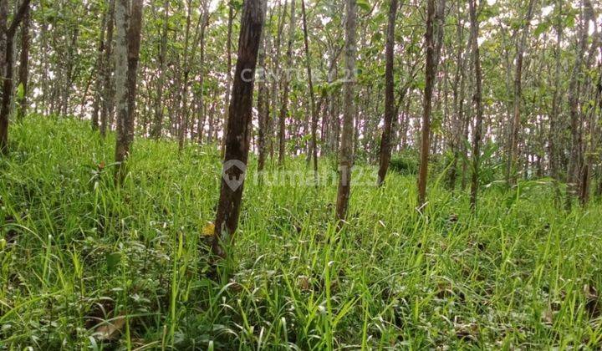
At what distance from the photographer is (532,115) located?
1403cm

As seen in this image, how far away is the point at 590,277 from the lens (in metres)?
2.87

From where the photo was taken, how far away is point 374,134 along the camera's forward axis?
12.1 m

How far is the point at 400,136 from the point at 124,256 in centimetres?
1649

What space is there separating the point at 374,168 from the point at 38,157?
17.9ft

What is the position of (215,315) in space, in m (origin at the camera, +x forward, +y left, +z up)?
(2.09, 0.46, -0.75)

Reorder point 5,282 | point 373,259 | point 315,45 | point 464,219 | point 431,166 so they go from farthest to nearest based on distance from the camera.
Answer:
point 315,45
point 431,166
point 464,219
point 373,259
point 5,282

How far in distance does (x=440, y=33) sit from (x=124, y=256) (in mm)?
3743

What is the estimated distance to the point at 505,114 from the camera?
22.8 m

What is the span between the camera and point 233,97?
2.15 metres

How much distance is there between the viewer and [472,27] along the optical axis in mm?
4430

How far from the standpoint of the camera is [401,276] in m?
2.54

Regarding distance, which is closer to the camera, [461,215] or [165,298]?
[165,298]

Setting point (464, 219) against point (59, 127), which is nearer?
point (464, 219)

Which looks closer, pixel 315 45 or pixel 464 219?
pixel 464 219

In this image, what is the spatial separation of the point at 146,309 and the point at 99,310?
0.29 m

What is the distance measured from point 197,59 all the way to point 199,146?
6403 mm

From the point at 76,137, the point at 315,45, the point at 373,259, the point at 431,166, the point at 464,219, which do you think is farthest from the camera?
the point at 315,45

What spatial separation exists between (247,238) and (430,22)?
8.37ft

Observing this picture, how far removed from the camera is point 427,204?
3578mm

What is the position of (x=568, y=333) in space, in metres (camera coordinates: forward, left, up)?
(2.11, -1.44, -0.85)

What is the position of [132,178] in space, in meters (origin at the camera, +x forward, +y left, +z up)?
(3.48, 1.49, -0.03)

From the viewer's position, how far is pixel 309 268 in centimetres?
236
